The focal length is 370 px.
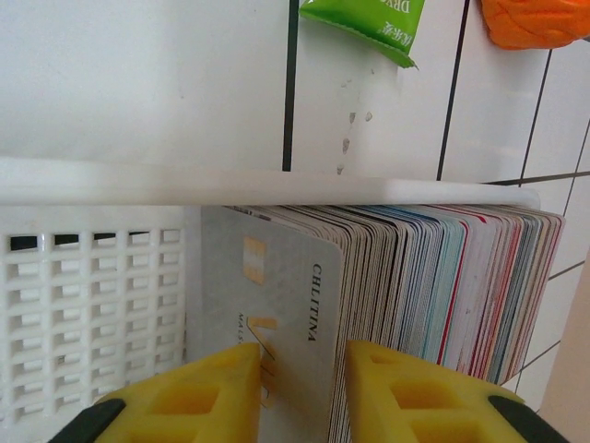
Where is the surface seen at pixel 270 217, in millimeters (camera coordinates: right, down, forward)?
(-6, -2, 88)

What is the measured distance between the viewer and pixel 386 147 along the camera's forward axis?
16.8cm

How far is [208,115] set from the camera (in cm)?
11.6

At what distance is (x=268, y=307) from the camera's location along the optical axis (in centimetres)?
9.3

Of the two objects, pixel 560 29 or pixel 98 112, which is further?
pixel 560 29

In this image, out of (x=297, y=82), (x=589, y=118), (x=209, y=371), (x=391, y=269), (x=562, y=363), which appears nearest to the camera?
(x=209, y=371)

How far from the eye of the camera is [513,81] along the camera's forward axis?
0.216m

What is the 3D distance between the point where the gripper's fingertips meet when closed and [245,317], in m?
0.019

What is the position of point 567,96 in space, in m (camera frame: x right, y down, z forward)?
(0.199, -0.094, 0.262)

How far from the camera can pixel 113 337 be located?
0.374ft

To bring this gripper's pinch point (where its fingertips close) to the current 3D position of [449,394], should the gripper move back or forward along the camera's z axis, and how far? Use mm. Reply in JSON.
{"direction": "back", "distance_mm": 28}

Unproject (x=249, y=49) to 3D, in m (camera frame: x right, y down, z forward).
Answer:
(-0.015, -0.057, 0.118)

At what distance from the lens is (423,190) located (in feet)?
0.402

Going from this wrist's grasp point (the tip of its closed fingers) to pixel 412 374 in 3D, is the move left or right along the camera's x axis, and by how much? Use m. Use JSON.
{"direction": "right", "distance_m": 0.021}

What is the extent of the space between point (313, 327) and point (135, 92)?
0.265ft

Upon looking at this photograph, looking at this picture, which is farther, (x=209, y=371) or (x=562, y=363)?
(x=562, y=363)

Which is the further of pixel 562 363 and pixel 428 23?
pixel 562 363

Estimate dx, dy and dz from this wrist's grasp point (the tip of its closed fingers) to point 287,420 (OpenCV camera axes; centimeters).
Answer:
(-0.4, 1.6, 0.0)

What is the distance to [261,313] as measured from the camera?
0.312 feet

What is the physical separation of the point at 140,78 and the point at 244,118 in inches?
1.36

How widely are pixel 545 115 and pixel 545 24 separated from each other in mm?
113

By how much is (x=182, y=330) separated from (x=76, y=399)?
3.7 cm

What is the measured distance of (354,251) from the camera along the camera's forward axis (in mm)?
83

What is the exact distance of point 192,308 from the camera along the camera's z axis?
123mm

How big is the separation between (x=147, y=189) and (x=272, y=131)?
0.069 m

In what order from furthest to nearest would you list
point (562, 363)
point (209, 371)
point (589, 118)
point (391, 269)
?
1. point (562, 363)
2. point (589, 118)
3. point (391, 269)
4. point (209, 371)

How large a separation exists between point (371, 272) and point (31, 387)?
10.3 centimetres
